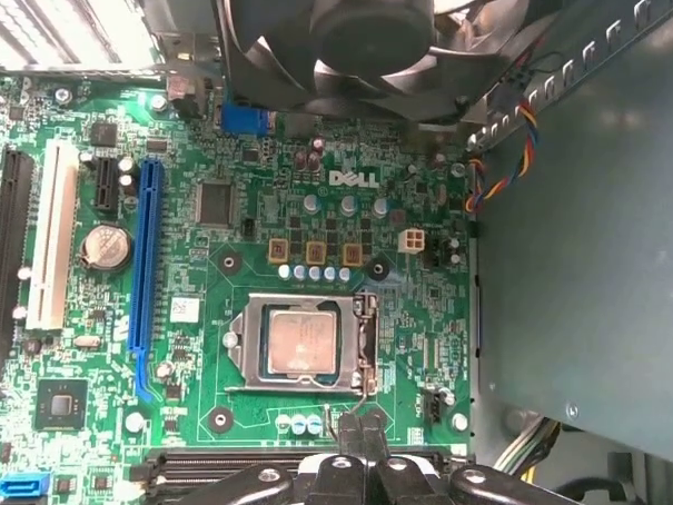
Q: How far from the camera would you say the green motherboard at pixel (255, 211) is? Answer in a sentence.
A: The picture puts the green motherboard at pixel (255, 211) at a depth of 22.2 cm.
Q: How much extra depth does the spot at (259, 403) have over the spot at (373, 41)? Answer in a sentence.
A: The spot at (259, 403) sits deeper in the scene than the spot at (373, 41), by 7.6 cm.
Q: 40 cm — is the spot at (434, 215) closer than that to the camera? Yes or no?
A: Yes.
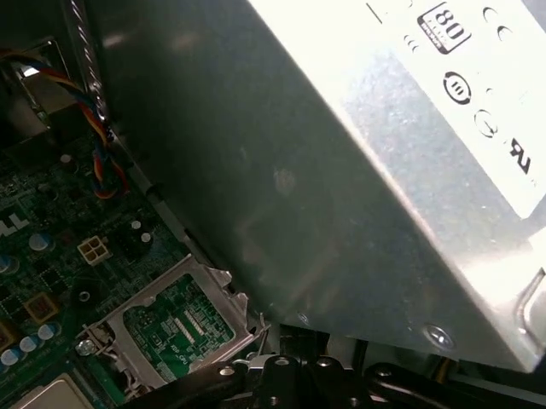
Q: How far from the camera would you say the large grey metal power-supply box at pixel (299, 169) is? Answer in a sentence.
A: The picture puts the large grey metal power-supply box at pixel (299, 169) at a depth of 6.7 cm.
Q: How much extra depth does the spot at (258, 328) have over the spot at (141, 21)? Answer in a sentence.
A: The spot at (258, 328) sits deeper in the scene than the spot at (141, 21), by 8.9 cm.
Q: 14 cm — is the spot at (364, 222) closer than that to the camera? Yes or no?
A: Yes.
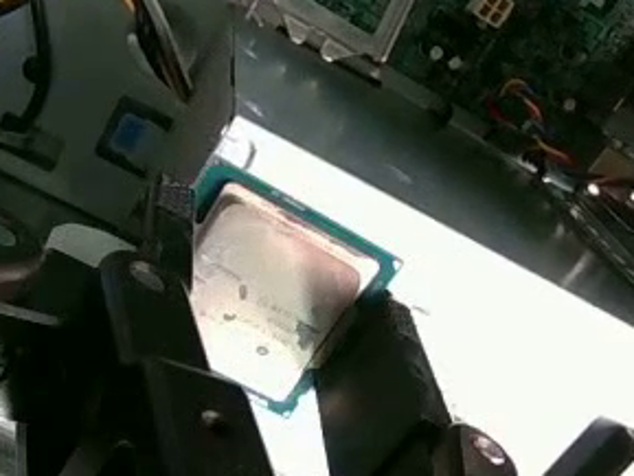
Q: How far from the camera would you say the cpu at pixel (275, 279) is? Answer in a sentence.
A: The picture puts the cpu at pixel (275, 279) at a depth of 14.8 cm.
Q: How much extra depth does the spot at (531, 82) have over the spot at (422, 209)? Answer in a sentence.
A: The spot at (531, 82) sits deeper in the scene than the spot at (422, 209), by 12.9 cm.
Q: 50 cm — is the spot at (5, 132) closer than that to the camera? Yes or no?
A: Yes.
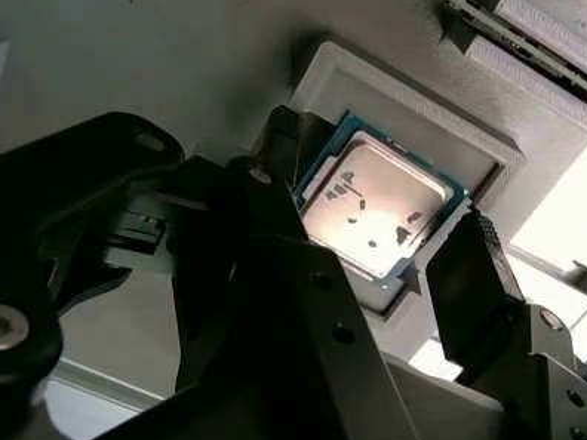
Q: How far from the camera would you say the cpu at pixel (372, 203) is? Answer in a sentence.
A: The picture puts the cpu at pixel (372, 203) at a depth of 14.9 cm.
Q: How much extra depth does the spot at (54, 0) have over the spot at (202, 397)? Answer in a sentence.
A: The spot at (54, 0) sits deeper in the scene than the spot at (202, 397), by 7.1 cm.
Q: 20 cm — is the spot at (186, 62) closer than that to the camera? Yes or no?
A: Yes.
